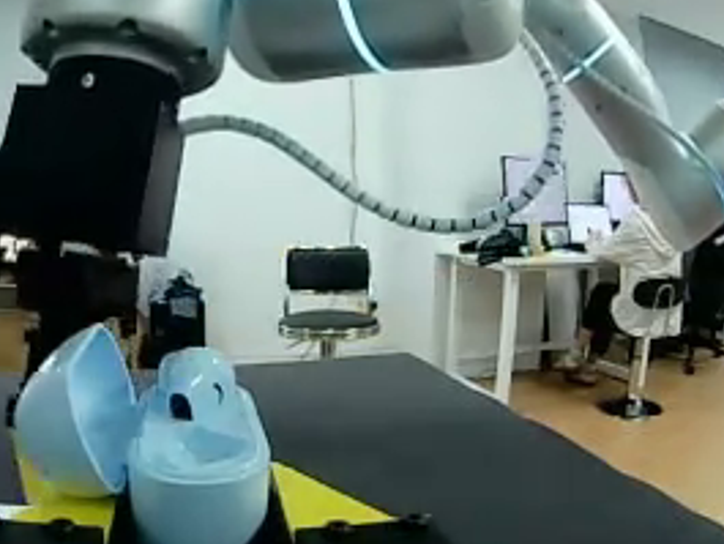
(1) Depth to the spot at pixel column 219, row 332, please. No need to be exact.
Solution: Roughly 2.77 m from the viewpoint.
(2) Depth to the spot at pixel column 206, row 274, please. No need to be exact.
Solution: Roughly 2.73 m from the viewpoint.
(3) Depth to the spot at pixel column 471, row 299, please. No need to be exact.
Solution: Roughly 3.01 m from the viewpoint.
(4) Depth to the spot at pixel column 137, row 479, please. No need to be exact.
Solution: Roughly 0.09 m from the viewpoint.
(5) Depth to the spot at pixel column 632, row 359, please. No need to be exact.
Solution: Roughly 2.68 m from the viewpoint.
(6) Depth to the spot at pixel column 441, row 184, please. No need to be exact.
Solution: Roughly 2.99 m from the viewpoint.
